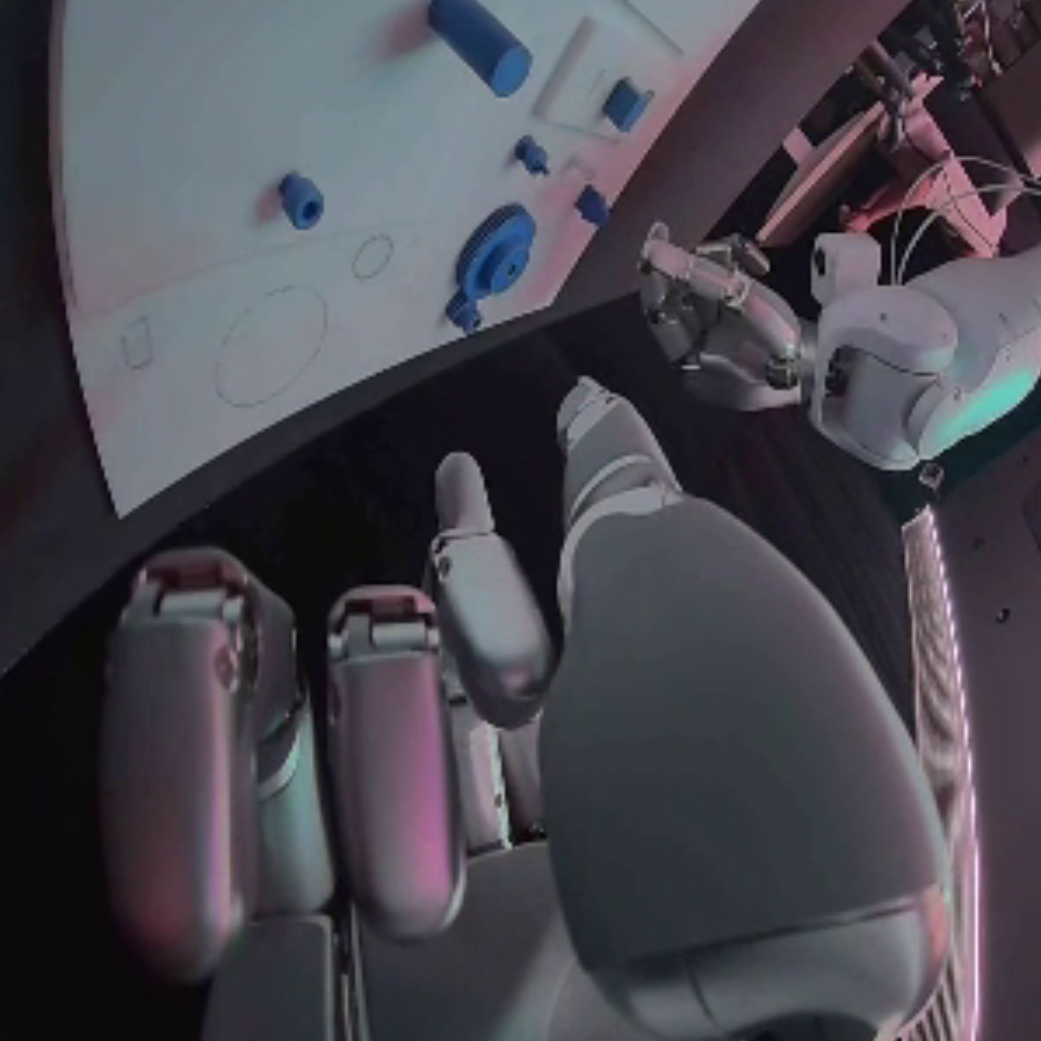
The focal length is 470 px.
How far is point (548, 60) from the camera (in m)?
0.18
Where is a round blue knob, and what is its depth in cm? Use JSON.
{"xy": [304, 200], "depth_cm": 11.8}
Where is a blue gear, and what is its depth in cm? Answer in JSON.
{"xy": [499, 248], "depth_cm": 26.6}
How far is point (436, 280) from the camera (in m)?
0.26
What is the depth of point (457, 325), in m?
0.30
